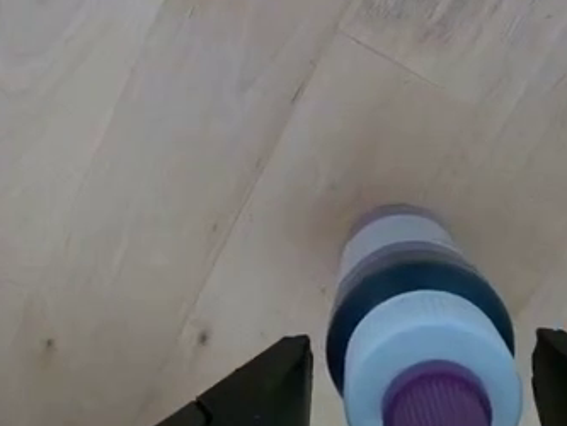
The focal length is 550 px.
The camera's distance to the point at (518, 259) comes out to 0.161 m.
Seen from the camera, of the point at (373, 232) and the point at (133, 210) the further one is the point at (133, 210).
Measured from the camera, the point at (154, 62) is 0.168 m away.
A straight line from the point at (431, 46) to the point at (62, 213) would be 0.120 m long.
